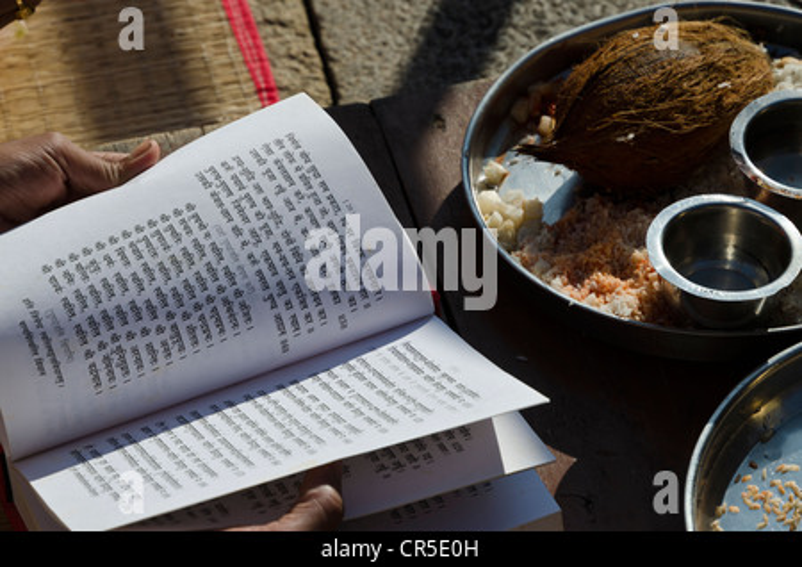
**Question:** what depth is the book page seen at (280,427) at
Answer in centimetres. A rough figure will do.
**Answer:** About 64 cm

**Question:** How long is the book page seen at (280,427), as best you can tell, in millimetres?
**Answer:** About 203 mm

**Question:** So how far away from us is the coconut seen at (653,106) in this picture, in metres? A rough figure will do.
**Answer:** About 0.72 m

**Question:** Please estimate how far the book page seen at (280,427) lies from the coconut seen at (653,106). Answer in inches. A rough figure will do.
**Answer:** About 9 in

